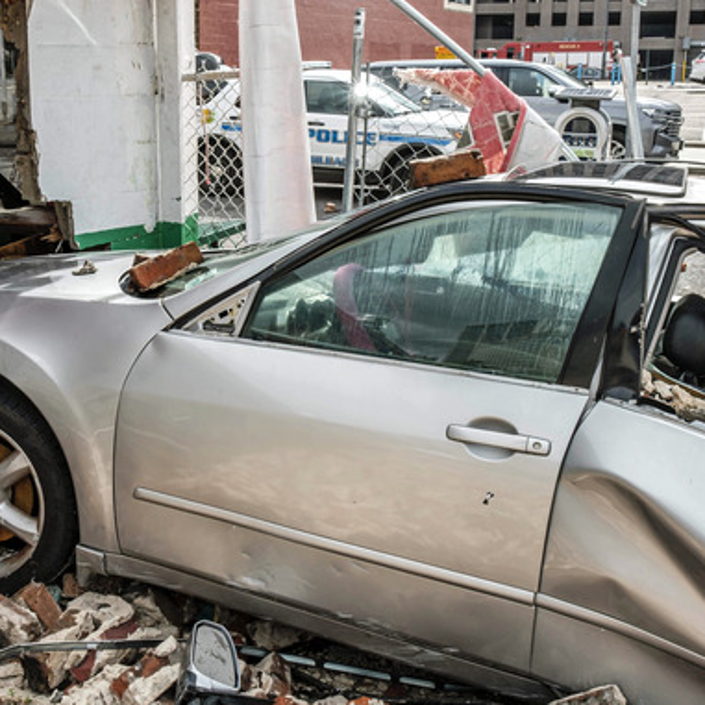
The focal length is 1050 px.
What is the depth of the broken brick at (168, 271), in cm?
348.6
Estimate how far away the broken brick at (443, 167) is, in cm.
357.8
